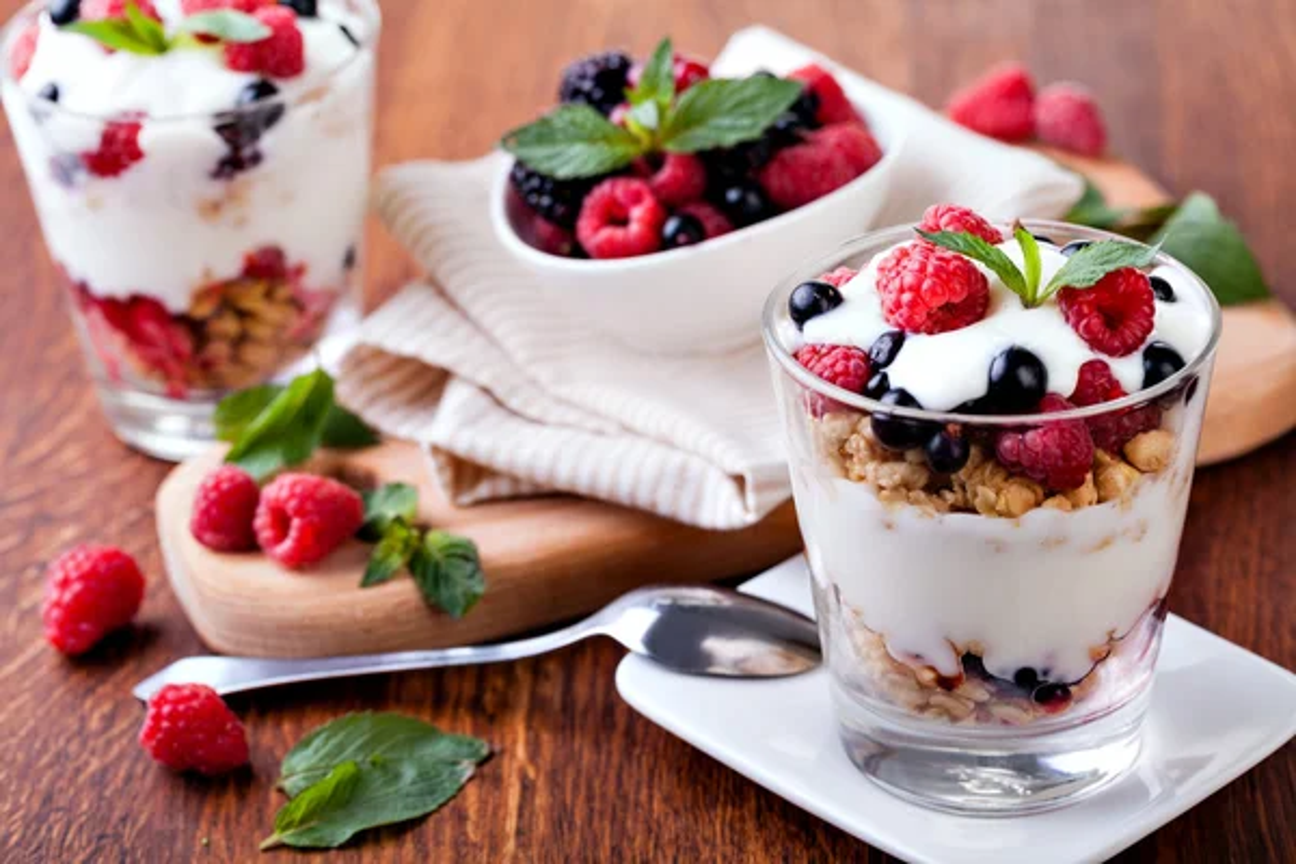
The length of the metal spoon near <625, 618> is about 136 mm.
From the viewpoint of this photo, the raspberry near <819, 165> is 627 mm away.
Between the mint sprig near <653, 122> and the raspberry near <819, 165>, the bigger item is the mint sprig.
